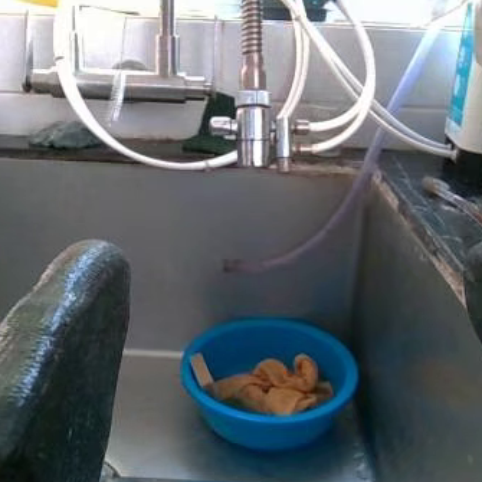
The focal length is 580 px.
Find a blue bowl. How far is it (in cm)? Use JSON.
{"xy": [232, 347], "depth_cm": 58.9}
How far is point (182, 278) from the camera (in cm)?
59.7
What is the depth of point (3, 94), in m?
0.611
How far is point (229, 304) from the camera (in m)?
0.604
